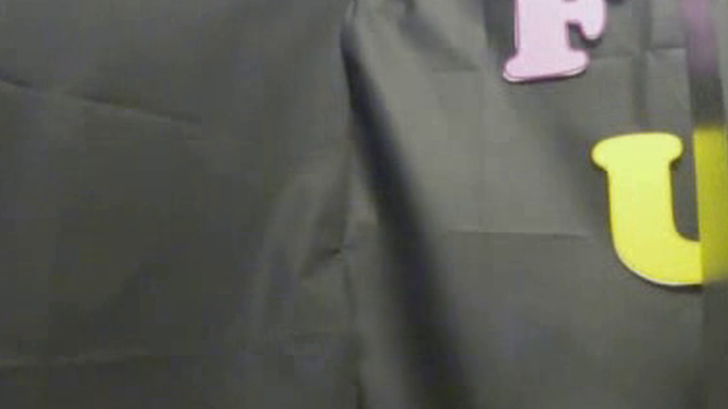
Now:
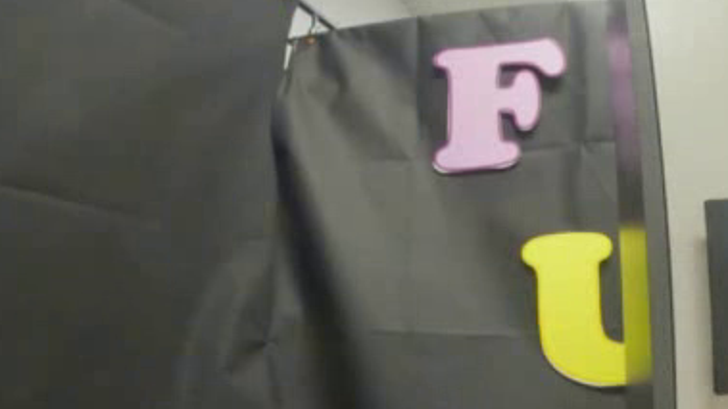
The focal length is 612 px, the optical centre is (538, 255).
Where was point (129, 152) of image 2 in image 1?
[202, 67]
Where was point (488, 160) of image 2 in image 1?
[557, 68]
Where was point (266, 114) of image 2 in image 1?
[335, 33]
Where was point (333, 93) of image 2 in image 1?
[401, 12]
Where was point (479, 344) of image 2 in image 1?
[551, 244]
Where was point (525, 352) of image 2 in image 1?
[598, 251]
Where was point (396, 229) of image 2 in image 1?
[468, 135]
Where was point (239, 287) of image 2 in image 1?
[313, 195]
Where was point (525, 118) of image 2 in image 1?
[592, 28]
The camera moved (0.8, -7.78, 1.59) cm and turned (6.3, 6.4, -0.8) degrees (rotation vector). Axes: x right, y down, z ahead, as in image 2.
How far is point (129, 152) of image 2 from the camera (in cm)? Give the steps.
In image 1: (202, 67)
Lens distortion: too large to triangulate
Estimated depth ~ 78.9 cm
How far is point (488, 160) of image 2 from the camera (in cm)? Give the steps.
In image 1: (557, 68)
Lens distortion: too large to triangulate
Estimated depth ~ 120.0 cm
